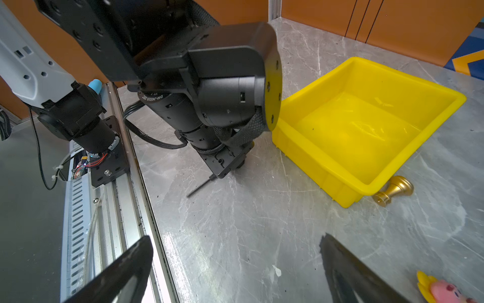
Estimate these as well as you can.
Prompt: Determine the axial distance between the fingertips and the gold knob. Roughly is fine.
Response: 5 inches.

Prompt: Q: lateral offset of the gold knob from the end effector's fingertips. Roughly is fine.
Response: Right 9 inches.

